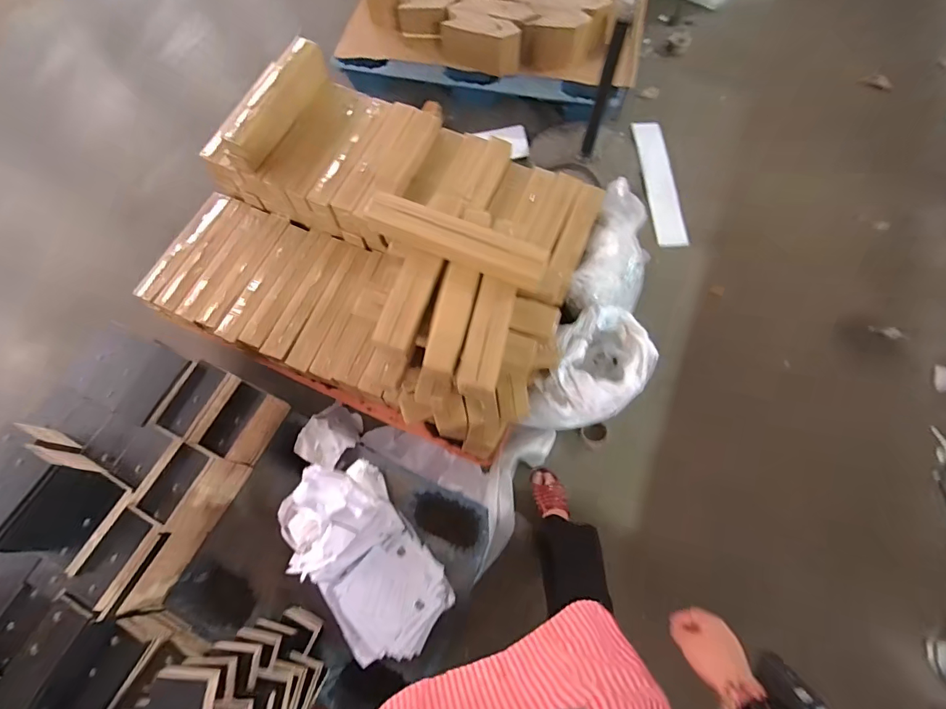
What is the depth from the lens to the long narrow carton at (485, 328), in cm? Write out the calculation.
Edges: (501, 280), (471, 395)
Real span parallel to the image plane: about 25.3 cm
Span in pixels = sqrt((501 - 471)^2 + (395 - 280)^2) = 119 px
Focal length: about 460 px
Depth = focal length * real span / span in pixels = 460 * 25.3 / 119 = 97.8 cm
